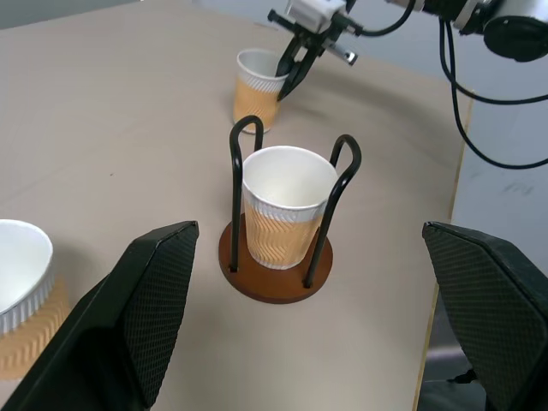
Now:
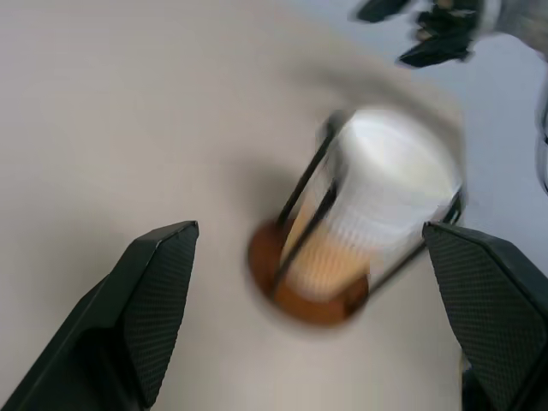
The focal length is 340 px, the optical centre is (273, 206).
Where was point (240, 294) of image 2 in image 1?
[212, 282]
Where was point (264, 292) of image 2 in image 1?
[231, 279]
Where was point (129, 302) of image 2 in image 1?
on the gripper
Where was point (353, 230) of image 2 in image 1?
[274, 212]
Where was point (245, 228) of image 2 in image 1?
[221, 229]
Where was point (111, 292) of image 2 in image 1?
on the gripper
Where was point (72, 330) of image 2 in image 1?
on the gripper
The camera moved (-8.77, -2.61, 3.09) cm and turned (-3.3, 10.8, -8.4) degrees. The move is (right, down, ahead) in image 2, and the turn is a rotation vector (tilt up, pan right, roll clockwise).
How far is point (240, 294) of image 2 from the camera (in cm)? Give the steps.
Same point in image 1: (212, 282)
Lens distortion: small
With the camera's turn undone = (212, 282) rotated by (3.3, -10.8, 8.4) degrees = (134, 250)
Disparity in x = 134 - 240 = -106 px
Pixels from centre = 134 - 273 = -139 px
Depth = (focal length * move right - pixels from centre * move ahead) / disparity = (340 * (-8.77) - (-139) * 3.09) / (-106) = (-2981.8 - (-429.51)) / (-106) = -2552.29 / (-106) = 24.1 cm
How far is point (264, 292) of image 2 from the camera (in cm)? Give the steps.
Same point in image 1: (231, 279)
Lens distortion: small
With the camera's turn undone = (231, 279) rotated by (3.3, -10.8, 8.4) degrees = (155, 250)
Disparity in x = 155 - 264 = -109 px
Pixels from centre = 155 - 273 = -118 px
Depth = (focal length * move right - pixels from centre * move ahead) / disparity = (340 * (-8.77) - (-118) * 3.09) / (-109) = (-2981.8 - (-364.62)) / (-109) = -2617.18 / (-109) = 24.0 cm
